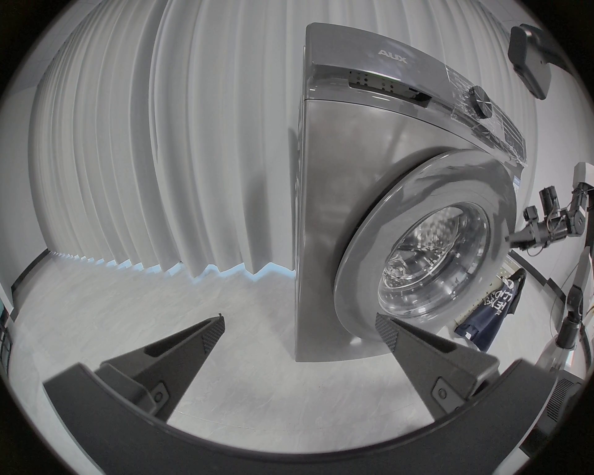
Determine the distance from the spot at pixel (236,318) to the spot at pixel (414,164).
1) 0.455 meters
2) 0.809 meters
2
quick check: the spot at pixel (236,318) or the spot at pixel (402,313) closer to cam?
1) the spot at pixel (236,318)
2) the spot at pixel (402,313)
2
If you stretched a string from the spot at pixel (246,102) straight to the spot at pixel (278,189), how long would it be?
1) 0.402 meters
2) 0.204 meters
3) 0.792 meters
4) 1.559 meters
1
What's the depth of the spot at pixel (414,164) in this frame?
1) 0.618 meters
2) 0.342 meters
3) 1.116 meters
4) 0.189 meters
4
